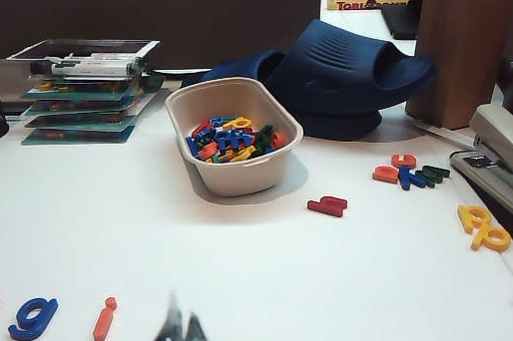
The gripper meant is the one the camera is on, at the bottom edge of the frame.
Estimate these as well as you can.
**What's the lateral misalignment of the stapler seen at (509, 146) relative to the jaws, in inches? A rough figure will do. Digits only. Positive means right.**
9

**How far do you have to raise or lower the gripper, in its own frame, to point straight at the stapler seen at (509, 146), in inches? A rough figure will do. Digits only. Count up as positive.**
-5

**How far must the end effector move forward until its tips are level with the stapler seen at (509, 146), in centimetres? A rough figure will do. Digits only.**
27

